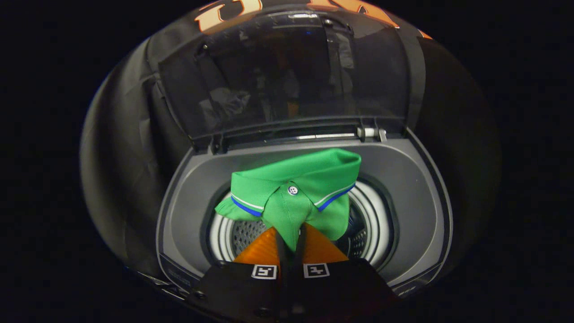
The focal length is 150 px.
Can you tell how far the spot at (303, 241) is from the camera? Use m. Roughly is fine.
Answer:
0.11 m
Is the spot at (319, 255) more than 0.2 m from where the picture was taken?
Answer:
no
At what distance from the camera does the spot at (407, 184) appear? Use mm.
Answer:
142 mm
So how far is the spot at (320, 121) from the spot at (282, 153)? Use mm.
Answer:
70 mm
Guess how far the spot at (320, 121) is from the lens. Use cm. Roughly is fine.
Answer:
18 cm
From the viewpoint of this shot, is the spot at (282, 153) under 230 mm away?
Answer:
yes
